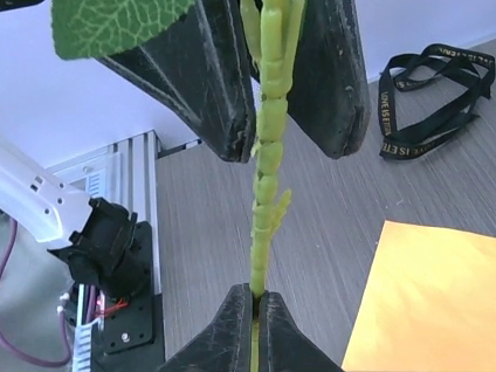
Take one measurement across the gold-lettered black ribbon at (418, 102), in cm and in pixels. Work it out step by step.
Physical span ≈ 13.4 cm
Opposite edges: (379, 102), (476, 102)
Apparent span = 476 − 379 = 97 px
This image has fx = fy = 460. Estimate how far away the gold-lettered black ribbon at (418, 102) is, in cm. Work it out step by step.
Distance from the camera = focal length × physical span / apparent span = 460 × 13.4 / 97 = 63.5 cm
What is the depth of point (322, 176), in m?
0.65
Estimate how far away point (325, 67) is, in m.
0.11
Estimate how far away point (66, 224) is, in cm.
48.5
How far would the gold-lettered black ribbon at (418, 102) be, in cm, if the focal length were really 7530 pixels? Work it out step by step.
Distance from the camera = focal length × physical span / apparent span = 7530 × 13.4 / 97 = 1040.2 cm
